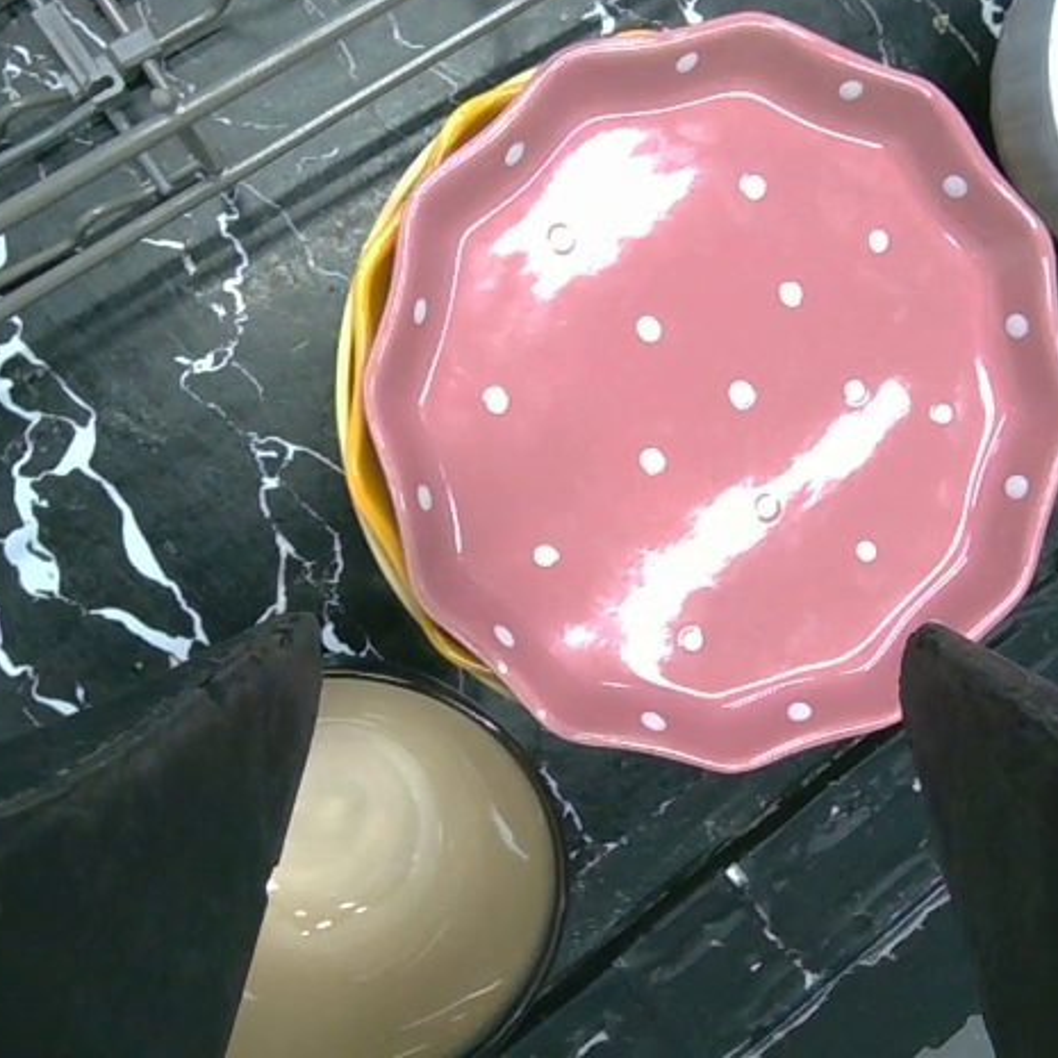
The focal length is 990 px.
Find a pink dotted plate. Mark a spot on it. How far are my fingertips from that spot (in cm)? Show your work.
Where the fingertips would meet: pixel (605, 638), depth ≈ 14.9 cm
Pink dotted plate: pixel (722, 410), depth ≈ 27.2 cm
Ahead = object depth − fingertip depth = 27.2 − 14.9 = 12.3 cm
Right of the fingertips ≈ 3.0 cm
Down from the fingertips ≈ -4.8 cm
Distance = √(ahead² + right² + down²) = √(12.3² + 3.0² + (-4.8)²) = 13.5 cm
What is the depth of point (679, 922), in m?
0.348
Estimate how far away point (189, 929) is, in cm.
10.6
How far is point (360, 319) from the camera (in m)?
0.241
